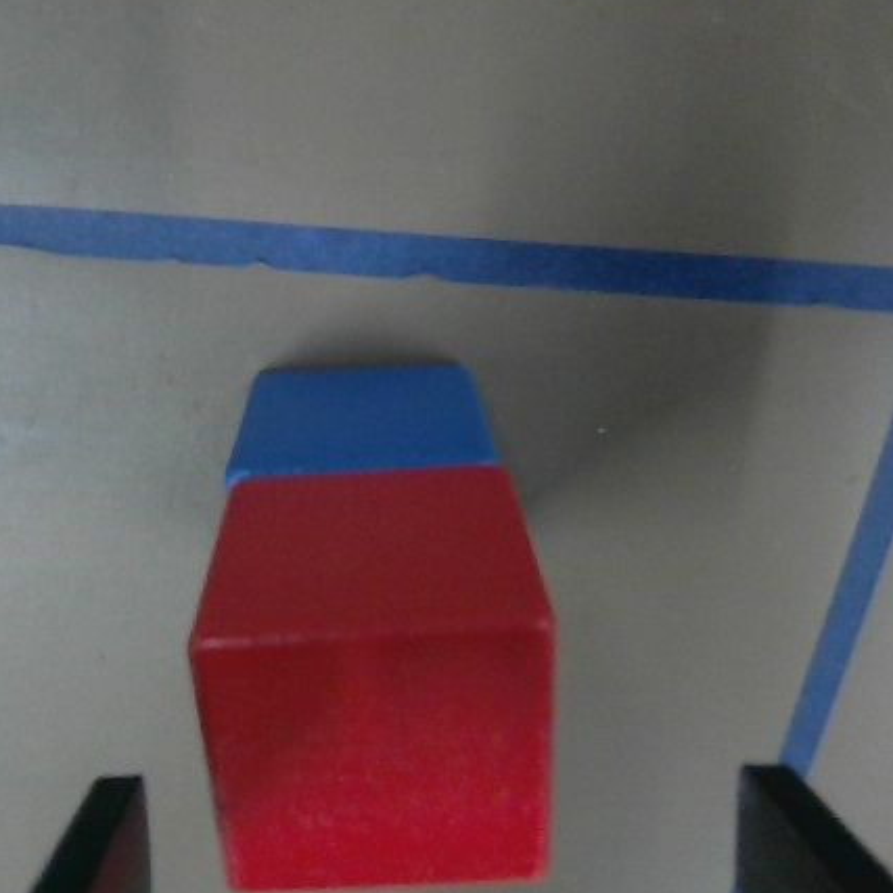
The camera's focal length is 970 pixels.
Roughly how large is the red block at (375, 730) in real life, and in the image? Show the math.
Real size: about 6.4 cm
Opposite edges: (362, 472), (384, 884)
Apparent size = sqrt((384 - 362)^2 + (884 - 472)^2) = 413 px
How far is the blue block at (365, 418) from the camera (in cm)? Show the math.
Real size: about 4.8 cm
Opposite edges: (241, 429), (480, 408)
Apparent size = sqrt((480 - 241)^2 + (429 - 408)^2) = 240 px
Depth = focal length * real size / apparent size = 970 * 4.8 / 240 = 19.4 cm
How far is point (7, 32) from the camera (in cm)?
18.9
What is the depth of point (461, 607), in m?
0.130
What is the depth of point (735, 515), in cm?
23.4
